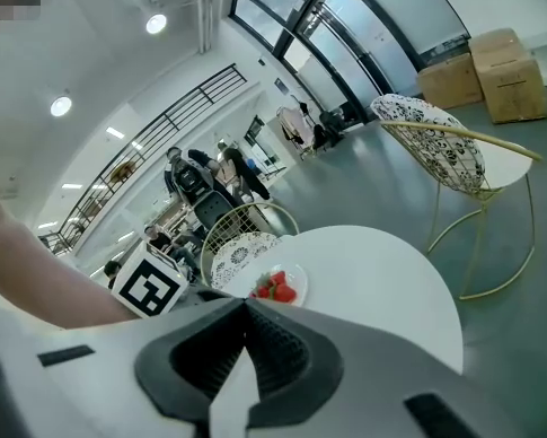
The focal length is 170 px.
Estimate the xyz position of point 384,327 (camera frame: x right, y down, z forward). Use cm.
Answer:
(12.6, 12.0, 15.8)

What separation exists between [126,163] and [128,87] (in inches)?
85.75

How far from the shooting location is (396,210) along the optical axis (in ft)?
4.543

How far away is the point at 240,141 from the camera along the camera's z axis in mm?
5095

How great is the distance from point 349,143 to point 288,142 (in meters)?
2.016

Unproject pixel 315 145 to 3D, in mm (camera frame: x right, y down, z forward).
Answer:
(1060, -1815, 4023)

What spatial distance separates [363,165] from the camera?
7.511ft

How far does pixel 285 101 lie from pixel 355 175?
130.43 inches

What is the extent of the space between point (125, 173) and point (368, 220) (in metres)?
5.625

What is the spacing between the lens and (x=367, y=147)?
102.65 inches

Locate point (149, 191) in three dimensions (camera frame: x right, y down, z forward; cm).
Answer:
(-339.5, -77.1, 392.5)

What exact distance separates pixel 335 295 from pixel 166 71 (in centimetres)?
626.3

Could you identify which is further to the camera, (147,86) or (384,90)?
(147,86)

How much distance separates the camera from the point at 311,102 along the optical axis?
3909 mm

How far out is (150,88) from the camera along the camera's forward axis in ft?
11.060

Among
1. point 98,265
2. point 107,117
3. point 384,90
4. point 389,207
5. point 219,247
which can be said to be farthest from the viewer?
point 98,265

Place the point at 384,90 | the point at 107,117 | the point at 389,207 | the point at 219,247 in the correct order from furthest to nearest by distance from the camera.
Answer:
1. the point at 107,117
2. the point at 384,90
3. the point at 389,207
4. the point at 219,247

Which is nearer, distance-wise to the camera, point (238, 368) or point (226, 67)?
point (238, 368)

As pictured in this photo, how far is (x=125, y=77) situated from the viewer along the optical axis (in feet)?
8.711

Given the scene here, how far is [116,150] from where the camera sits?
3.405 m

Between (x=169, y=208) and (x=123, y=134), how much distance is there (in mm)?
2592

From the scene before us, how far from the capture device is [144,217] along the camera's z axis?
3.962m

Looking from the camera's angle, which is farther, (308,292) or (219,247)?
(219,247)
